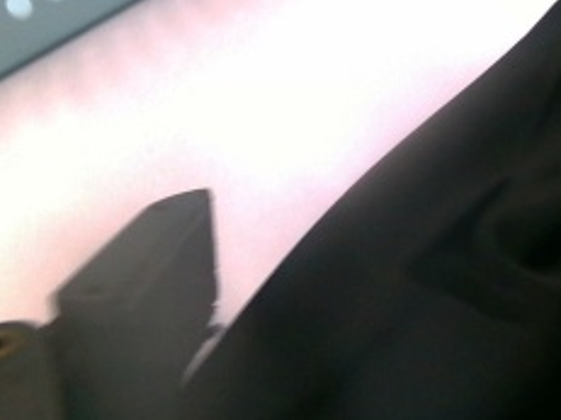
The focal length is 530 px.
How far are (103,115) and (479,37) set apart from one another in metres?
0.140

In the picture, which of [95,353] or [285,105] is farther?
[285,105]

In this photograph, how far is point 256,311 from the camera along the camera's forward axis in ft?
0.393

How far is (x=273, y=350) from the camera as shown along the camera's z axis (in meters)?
0.109

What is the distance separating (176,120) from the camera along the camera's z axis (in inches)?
7.58

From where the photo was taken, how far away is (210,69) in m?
0.205

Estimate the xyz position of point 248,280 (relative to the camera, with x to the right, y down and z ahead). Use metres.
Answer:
(-0.008, 0.019, 0.145)

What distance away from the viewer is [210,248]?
0.302ft

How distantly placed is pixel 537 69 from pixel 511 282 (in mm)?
75

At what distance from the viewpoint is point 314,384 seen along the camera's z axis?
0.336 ft

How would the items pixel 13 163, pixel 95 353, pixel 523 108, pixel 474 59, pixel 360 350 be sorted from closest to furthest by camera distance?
1. pixel 95 353
2. pixel 360 350
3. pixel 523 108
4. pixel 474 59
5. pixel 13 163

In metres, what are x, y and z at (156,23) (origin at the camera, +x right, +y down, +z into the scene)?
(-0.052, -0.080, 0.232)

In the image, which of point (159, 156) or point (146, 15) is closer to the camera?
point (159, 156)

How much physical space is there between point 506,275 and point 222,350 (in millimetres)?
61

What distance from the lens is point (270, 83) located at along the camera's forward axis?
190 mm

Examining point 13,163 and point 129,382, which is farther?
point 13,163

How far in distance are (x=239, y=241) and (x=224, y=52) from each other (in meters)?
0.089

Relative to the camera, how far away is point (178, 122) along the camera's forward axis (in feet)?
0.629

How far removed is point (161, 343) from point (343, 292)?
0.165ft

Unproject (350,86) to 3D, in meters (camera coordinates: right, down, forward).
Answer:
(0.024, -0.043, 0.179)

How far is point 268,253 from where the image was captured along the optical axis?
0.150 meters

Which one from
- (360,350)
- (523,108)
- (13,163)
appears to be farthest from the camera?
(13,163)

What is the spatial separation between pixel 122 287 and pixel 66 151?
0.476ft
